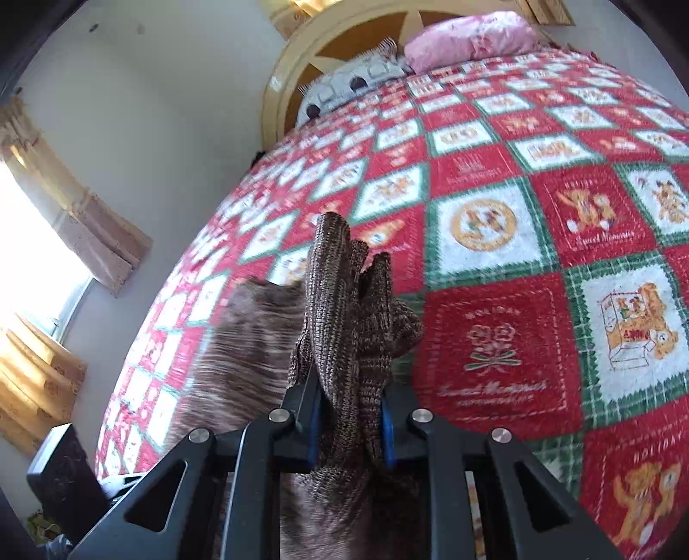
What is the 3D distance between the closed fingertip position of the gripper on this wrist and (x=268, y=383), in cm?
7.9

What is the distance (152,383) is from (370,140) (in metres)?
0.579

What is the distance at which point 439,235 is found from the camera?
0.192 meters

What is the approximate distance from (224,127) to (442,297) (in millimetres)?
2035

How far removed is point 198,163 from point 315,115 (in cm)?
113.3

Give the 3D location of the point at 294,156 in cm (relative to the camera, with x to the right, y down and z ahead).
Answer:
(-15.3, -40.9, 68.6)

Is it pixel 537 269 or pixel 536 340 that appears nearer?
pixel 536 340

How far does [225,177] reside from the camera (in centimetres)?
181.9

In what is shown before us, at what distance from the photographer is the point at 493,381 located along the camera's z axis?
0.373ft

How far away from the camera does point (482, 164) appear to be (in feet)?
0.704

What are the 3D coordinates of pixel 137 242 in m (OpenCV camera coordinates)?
(-1.246, -0.328, 1.194)

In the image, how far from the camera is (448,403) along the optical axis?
0.121 meters

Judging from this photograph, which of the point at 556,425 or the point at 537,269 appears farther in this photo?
the point at 537,269

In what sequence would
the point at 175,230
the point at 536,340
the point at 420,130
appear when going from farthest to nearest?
1. the point at 175,230
2. the point at 420,130
3. the point at 536,340

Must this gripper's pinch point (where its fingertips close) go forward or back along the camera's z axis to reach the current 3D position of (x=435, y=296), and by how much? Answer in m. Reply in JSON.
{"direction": "forward", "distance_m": 0.035}

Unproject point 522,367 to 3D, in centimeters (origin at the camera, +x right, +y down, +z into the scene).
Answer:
(8.8, 3.5, 10.9)

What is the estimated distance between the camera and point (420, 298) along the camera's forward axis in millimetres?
170

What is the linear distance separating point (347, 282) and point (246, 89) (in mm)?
1841

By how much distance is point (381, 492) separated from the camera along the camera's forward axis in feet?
0.292

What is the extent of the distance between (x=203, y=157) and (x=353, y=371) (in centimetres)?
220.9

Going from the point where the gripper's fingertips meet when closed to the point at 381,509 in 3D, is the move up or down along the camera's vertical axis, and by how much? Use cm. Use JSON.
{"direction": "down", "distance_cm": 5.4}

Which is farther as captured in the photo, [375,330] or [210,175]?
[210,175]

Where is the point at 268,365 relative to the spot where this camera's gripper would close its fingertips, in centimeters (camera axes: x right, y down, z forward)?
(-5.9, 1.4, 5.8)

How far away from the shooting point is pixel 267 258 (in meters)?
0.333

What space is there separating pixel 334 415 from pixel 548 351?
0.108 metres

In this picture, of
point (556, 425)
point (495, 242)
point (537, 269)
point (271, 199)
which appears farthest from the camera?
point (271, 199)

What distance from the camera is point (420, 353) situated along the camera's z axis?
148 mm
